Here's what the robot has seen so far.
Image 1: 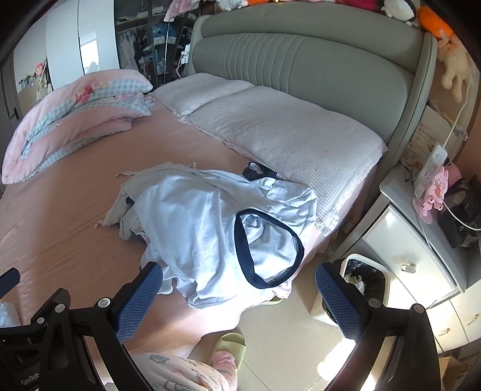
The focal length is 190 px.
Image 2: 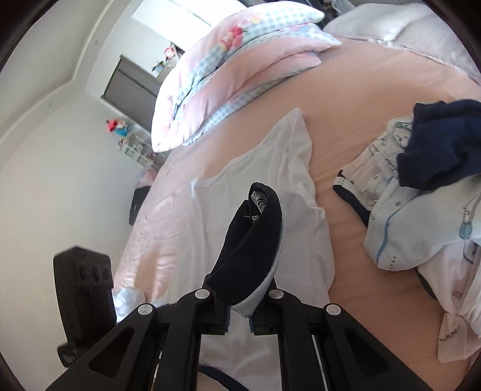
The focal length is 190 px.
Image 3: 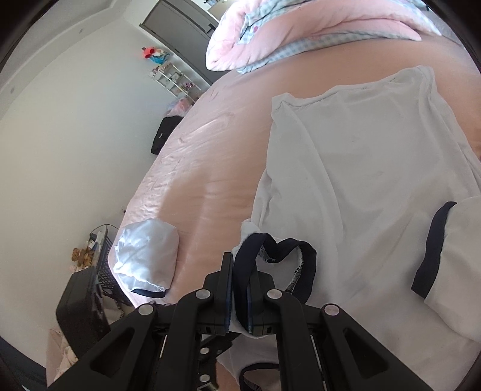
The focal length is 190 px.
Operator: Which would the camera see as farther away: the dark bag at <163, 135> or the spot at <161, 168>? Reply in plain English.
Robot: Checking the dark bag at <163, 135> against the spot at <161, 168>, the farther from the camera turns out to be the dark bag at <163, 135>.
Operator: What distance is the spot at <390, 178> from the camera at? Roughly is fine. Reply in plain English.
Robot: The spot at <390, 178> lies at roughly 139 mm from the camera.
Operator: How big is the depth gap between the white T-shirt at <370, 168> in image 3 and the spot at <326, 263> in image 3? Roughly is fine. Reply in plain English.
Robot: The difference in camera distance, the white T-shirt at <370, 168> in image 3 minus the spot at <326, 263> in image 3, is 25 mm.
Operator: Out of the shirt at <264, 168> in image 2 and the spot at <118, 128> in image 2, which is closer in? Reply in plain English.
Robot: Of the spot at <118, 128> in image 2 and the shirt at <264, 168> in image 2, the one nearer the lens is the shirt at <264, 168> in image 2.
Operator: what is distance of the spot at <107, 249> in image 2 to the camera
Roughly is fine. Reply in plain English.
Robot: The depth of the spot at <107, 249> in image 2 is 1717 mm.
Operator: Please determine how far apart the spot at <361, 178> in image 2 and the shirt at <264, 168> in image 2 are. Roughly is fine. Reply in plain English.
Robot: A straight line from the spot at <361, 178> in image 2 to the shirt at <264, 168> in image 2 would be 171 mm long.
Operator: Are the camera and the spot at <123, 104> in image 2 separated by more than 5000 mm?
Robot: no
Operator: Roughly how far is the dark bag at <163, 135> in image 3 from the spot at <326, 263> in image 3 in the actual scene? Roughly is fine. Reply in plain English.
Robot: The dark bag at <163, 135> in image 3 and the spot at <326, 263> in image 3 are 2096 mm apart.
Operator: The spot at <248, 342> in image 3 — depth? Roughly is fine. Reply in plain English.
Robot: The spot at <248, 342> in image 3 has a depth from the camera of 138 mm.
